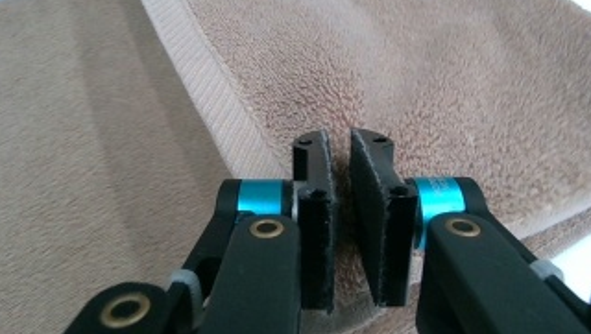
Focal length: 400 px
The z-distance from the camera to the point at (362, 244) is 0.099 metres.
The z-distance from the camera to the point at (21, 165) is 0.222 metres.
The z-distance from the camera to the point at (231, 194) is 0.087 metres.
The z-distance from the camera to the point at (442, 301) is 0.071 metres.
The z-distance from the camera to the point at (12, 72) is 0.263 metres.
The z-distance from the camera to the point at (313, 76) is 0.184 metres.
